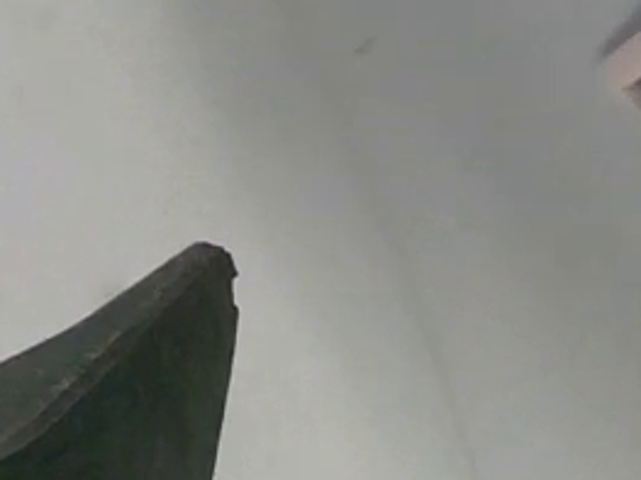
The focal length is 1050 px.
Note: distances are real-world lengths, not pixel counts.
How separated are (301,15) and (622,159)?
7.1 centimetres

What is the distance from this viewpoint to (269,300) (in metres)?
0.25

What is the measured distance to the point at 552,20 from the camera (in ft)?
0.62

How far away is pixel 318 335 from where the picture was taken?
0.25m

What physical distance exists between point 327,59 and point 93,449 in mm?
136

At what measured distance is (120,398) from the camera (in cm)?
9.9

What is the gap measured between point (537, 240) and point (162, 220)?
9.3 centimetres

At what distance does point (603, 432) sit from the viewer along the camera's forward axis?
0.22m

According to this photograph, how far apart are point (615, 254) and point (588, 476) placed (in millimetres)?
54

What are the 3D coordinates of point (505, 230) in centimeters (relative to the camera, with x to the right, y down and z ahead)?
(3.8, -0.2, 21.2)

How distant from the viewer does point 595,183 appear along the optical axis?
7.79 inches

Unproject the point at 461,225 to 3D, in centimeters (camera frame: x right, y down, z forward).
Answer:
(3.0, -0.3, 21.6)

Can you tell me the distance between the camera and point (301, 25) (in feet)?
0.70

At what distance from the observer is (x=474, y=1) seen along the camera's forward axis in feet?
0.64

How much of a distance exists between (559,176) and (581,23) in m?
0.03

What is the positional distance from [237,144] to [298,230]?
0.02m

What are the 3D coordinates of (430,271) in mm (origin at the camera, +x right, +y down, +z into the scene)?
(24, 7, 225)

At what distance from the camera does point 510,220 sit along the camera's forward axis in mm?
210
